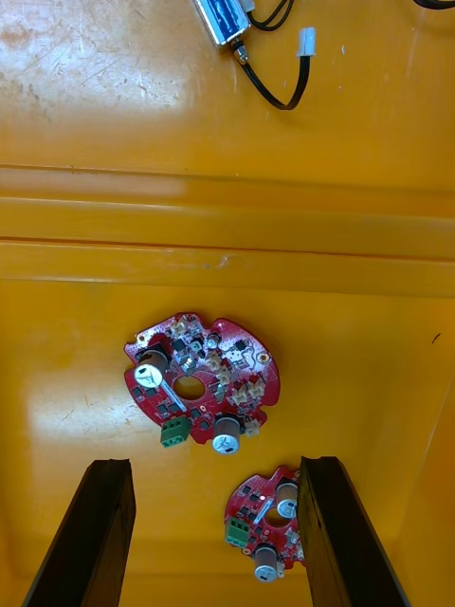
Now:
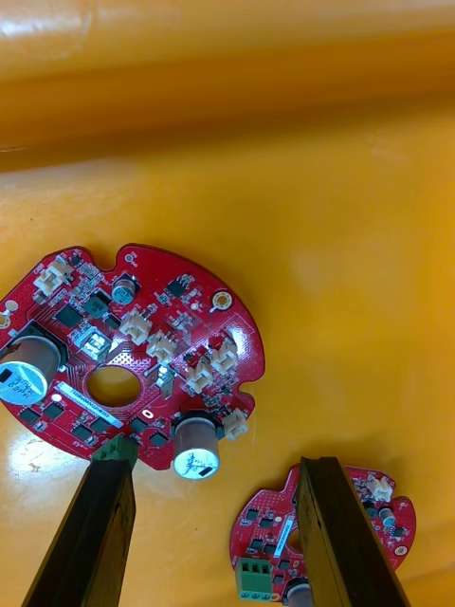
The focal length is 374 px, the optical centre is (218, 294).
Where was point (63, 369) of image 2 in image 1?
[165, 371]
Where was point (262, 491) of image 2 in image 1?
[256, 476]
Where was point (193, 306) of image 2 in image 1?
[247, 357]
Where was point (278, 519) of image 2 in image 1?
[262, 497]
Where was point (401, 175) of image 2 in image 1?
[387, 309]
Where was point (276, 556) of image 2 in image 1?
[255, 523]
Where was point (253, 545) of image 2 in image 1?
[242, 511]
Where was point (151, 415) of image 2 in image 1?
[204, 409]
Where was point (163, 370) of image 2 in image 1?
[220, 386]
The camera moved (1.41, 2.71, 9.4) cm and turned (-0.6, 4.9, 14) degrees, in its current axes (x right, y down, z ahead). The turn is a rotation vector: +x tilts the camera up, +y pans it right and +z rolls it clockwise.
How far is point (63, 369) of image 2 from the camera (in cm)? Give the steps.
Same point in image 1: (165, 371)
Lens distortion: small
Corrected for the turn = (165, 371) rotated by (0.6, -4.9, -14) degrees = (152, 383)
Disparity in x = 152 - 63 = 89 px
Pixels from centre = 152 - 218 = -66 px
Depth = (focal length * move right - pixels from centre * move ahead) / disparity = (374 * 1.41 - (-66) * 9.4) / 89 = (527.34 - (-620.4)) / 89 = 1147.74 / 89 = 12.9 cm
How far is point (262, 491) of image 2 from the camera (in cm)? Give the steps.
Same point in image 1: (256, 476)
Lens distortion: small
Corrected for the turn = (256, 476) rotated by (0.6, -4.9, -14) degrees = (266, 459)
Disparity in y = 459 - 491 = -32 px
Pixels from centre = 459 - 294 = 165 px
Depth = (focal length * move down - pixels from centre * move ahead) / disparity = (374 * 2.71 - 165 * 9.4) / (-32) = (1013.54 - 1551) / (-32) = -537.46 / (-32) = 16.8 cm
